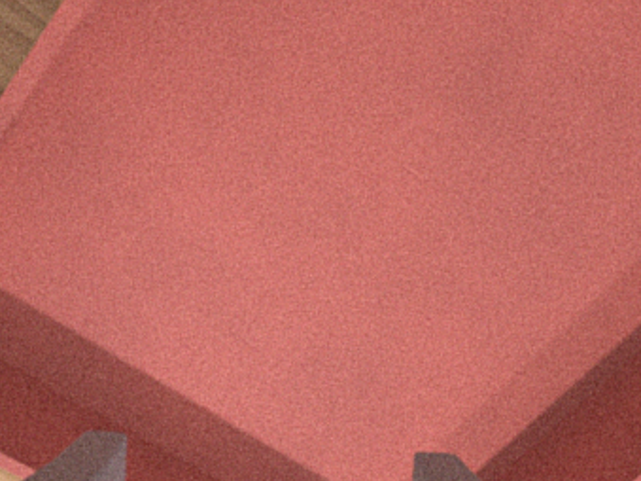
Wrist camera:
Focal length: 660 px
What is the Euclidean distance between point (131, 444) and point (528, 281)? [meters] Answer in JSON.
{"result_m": 0.169}
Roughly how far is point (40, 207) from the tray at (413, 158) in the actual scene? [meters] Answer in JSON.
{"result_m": 0.132}
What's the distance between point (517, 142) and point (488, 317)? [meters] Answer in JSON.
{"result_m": 0.071}
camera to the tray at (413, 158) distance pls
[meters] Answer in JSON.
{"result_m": 0.236}
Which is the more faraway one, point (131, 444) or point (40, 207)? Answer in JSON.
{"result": "point (131, 444)"}
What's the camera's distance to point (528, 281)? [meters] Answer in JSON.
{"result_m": 0.264}
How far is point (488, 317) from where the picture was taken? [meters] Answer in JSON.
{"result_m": 0.269}
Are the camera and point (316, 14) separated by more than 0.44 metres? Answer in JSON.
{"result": false}
